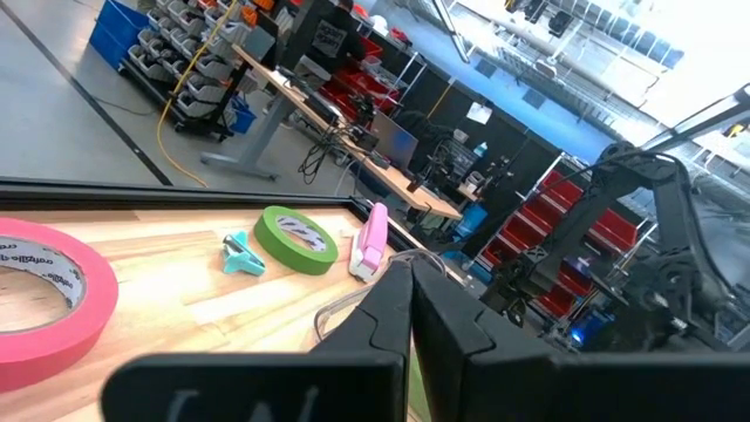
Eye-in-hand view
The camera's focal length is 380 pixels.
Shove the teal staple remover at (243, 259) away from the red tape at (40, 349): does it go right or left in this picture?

right

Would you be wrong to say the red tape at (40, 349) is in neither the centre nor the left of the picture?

yes

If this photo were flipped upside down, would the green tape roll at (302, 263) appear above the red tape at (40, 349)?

no

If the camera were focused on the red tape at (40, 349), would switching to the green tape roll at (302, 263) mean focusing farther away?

yes

